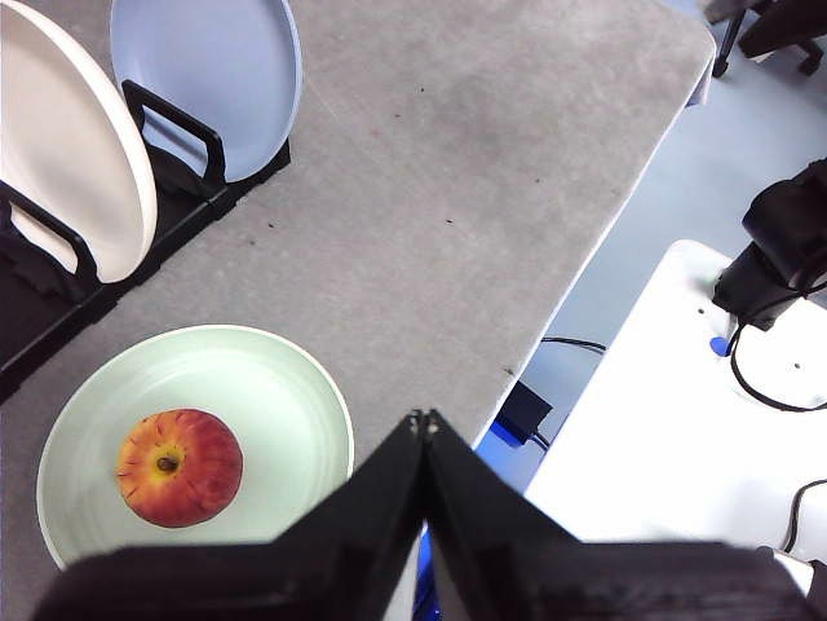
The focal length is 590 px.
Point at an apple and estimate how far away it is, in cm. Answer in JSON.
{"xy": [178, 459], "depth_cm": 34.1}
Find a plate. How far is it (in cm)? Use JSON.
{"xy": [246, 375], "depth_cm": 44.7}
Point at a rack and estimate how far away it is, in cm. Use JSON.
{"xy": [49, 303], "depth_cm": 45.6}
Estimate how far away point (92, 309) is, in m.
0.455
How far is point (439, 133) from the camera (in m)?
0.620
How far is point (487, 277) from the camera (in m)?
0.532
